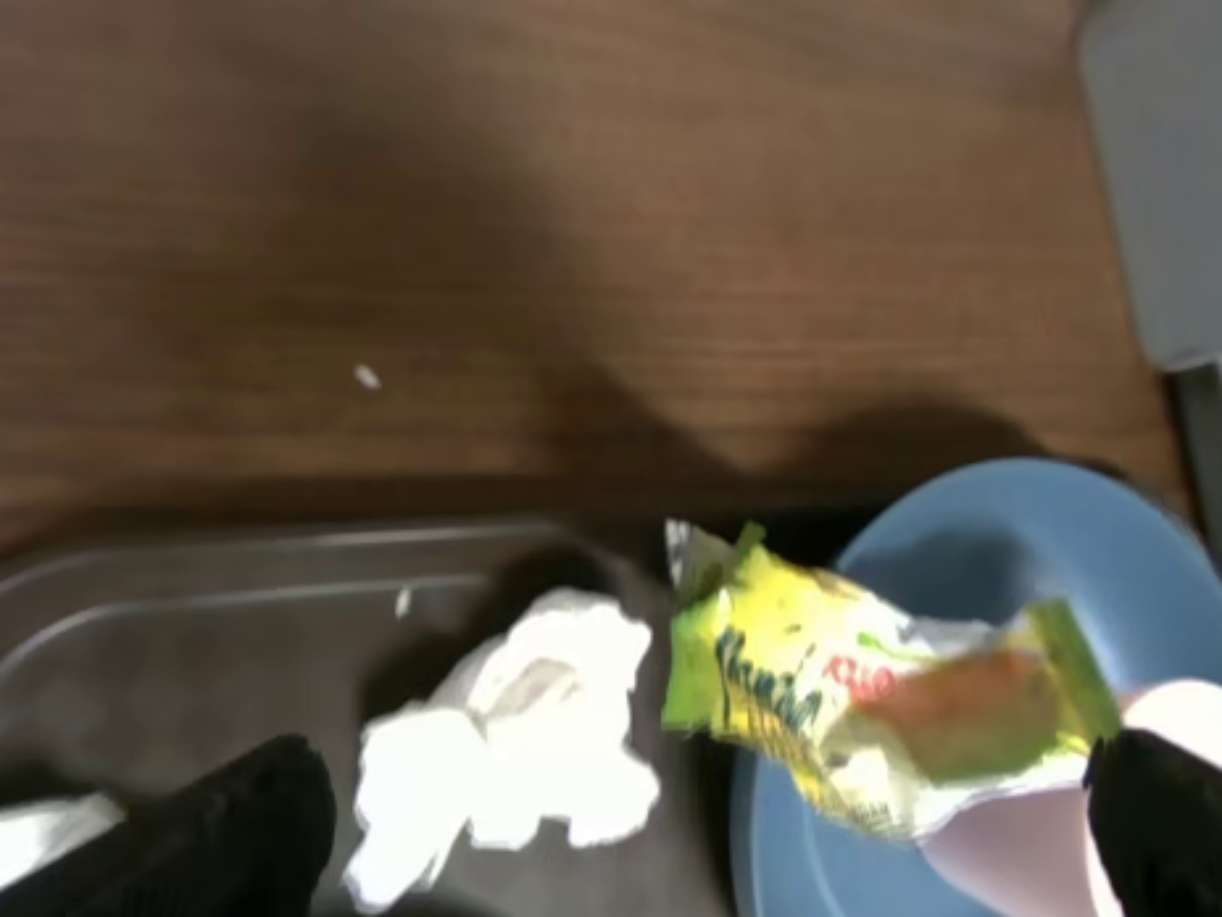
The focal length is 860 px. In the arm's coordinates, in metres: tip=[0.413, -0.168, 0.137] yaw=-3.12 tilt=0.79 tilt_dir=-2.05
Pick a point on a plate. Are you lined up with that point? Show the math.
Plate: at (1023, 530)
Spot straight below the gripper: (480, 719)
Gap right in the image ≈ 0.176 m
Gap up in the image ≈ 0.057 m
Image right, in the arm's axes = (cos(yaw), sin(yaw)) = (cos(-3.12), sin(-3.12)) = (-1.000, -0.022)
Image up, in the arm's axes = (-sin(yaw), cos(yaw)) = (0.022, -1.000)
Move = gap right * image right + gap up * image up = 0.176 * (-1.000, -0.022) + 0.057 * (0.022, -1.000) = (-0.175, -0.061) m
Target = tip + move = (0.413, -0.168) + (-0.175, -0.061) = (0.238, -0.229) m
Length of the move = sqrt((-0.175)^2 + (-0.061)^2) = 0.185 m
Lined up (within 0.02 m)? 0.185 >= 0.02, so no
